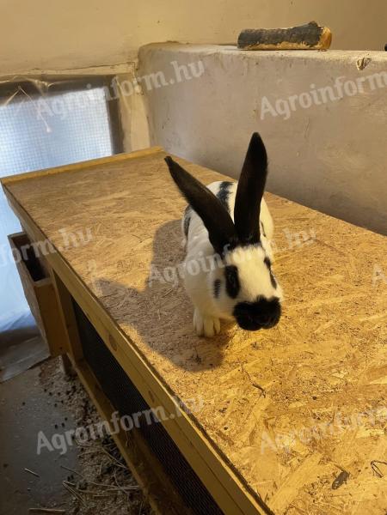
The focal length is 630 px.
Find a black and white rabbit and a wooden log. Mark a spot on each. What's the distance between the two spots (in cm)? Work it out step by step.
Black and white rabbit: at (230, 247), depth ≈ 98.9 cm
Wooden log: at (286, 38), depth ≈ 166.4 cm
Gap in the image plane ≈ 59.6 cm
Depth gap = 166.4 − 98.9 = 67.5 cm
Straight-line distance = √(gap in the image plane² + depth gap²) = √(59.6² + 67.5²) = 90.0 cm
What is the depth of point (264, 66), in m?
1.678
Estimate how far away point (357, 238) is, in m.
1.374
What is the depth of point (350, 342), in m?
1.037
